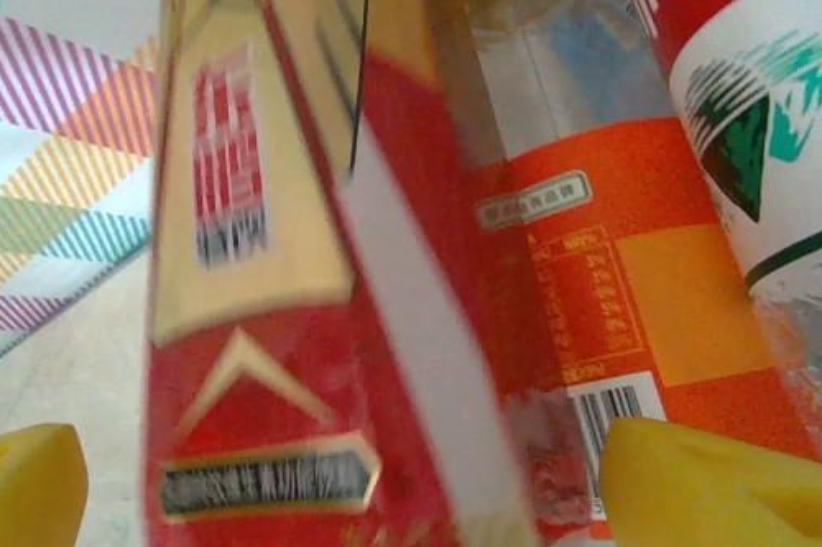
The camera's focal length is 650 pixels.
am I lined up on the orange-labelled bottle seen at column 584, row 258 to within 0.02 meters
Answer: no
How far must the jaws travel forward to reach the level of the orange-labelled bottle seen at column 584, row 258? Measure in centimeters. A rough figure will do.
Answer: 4 centimeters
